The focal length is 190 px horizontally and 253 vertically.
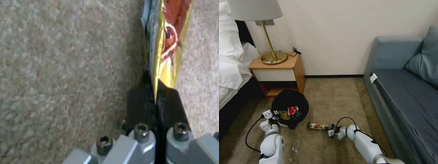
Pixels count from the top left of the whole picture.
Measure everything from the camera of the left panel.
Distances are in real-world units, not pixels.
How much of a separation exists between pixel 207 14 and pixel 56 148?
21.1 centimetres

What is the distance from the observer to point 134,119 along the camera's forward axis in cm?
9.9

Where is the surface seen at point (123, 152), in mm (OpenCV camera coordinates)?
(6, 22, 76)

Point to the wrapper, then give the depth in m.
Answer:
(168,19), 0.144 m

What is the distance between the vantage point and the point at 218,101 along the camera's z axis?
0.211 meters

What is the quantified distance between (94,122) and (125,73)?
0.039m

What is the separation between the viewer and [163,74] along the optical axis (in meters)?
0.137

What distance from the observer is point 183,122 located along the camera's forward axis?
9.5 cm

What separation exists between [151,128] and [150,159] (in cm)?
1.2

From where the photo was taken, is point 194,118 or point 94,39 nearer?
point 94,39

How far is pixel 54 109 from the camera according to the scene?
0.110 metres

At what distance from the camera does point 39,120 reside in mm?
106

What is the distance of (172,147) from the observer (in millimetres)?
86

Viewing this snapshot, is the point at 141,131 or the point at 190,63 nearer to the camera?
the point at 141,131

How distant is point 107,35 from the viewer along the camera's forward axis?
13.3 cm

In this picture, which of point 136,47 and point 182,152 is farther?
point 136,47

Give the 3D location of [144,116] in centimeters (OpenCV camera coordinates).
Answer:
(2.0, 1.4, 10.0)

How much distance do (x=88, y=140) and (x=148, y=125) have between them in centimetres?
4.3
